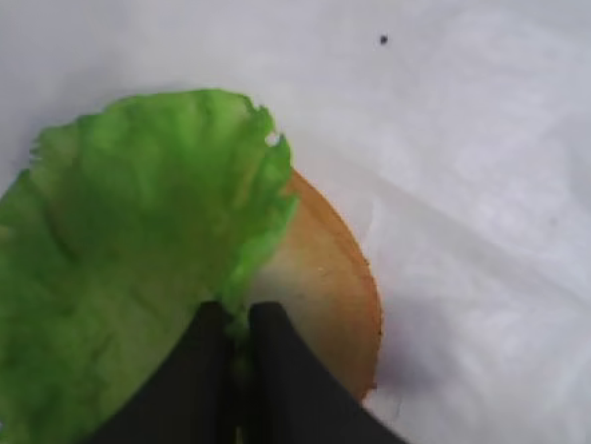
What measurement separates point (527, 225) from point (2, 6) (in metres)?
0.151

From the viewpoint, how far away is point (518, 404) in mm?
165

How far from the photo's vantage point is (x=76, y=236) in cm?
16.0

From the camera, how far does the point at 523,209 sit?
0.163 metres

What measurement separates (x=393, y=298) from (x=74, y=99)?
101mm

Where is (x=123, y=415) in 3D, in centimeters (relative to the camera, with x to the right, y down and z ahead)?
(-2.1, 2.3, 7.9)

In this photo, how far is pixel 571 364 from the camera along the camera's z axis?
0.534 ft

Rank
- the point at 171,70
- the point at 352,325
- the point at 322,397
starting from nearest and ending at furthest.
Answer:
the point at 322,397
the point at 352,325
the point at 171,70

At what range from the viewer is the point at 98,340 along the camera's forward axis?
0.511ft

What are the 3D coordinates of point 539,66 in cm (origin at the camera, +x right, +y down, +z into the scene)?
(5.8, -3.7, 16.1)

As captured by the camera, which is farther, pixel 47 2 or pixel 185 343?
pixel 47 2

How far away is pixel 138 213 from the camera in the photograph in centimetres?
15.6

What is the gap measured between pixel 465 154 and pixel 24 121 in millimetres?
119

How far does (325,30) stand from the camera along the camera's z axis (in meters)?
0.167

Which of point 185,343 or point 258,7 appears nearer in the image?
point 185,343

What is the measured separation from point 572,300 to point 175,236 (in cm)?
9.6

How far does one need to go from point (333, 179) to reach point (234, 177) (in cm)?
2.9

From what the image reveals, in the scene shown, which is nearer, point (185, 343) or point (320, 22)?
point (185, 343)

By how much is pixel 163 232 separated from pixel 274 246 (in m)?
0.029

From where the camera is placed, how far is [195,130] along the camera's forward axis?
0.511 feet

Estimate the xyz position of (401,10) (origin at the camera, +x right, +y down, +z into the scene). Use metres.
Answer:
(0.026, -0.053, 0.165)

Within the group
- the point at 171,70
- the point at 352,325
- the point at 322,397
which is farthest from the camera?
the point at 171,70

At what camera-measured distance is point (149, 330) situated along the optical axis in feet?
0.501
